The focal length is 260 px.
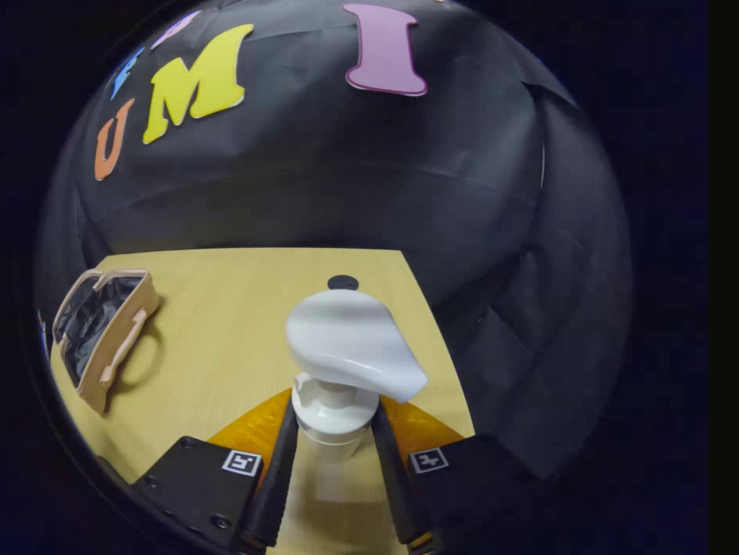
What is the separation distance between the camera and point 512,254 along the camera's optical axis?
620 millimetres

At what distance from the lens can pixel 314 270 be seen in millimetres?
472

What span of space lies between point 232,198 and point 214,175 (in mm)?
76

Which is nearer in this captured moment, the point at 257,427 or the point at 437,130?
the point at 257,427

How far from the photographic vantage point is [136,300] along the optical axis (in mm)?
262

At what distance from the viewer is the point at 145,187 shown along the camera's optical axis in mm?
409

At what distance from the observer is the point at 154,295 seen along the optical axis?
0.312 metres

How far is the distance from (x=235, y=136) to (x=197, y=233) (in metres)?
0.296

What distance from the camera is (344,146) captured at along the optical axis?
1.380ft

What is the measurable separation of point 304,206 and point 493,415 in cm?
97.0

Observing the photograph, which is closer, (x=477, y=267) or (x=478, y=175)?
(x=478, y=175)

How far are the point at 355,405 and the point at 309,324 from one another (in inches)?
2.44

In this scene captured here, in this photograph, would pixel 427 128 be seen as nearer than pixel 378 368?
No

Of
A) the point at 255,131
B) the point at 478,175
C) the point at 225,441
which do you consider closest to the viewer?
the point at 225,441

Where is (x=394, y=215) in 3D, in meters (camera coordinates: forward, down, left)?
(0.528, -0.154, -0.059)

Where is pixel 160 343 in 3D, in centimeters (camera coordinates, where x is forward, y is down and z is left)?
(26.6, 11.8, 31.9)

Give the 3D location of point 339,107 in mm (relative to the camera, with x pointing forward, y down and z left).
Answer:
(364, -368, 42)

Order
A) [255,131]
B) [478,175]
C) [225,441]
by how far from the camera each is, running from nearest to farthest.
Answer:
[225,441]
[255,131]
[478,175]

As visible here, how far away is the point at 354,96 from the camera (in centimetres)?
34.9

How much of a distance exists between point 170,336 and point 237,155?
41.5cm

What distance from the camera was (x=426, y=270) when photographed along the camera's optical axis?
0.629 metres

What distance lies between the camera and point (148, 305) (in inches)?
11.51

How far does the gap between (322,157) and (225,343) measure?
16.45 inches
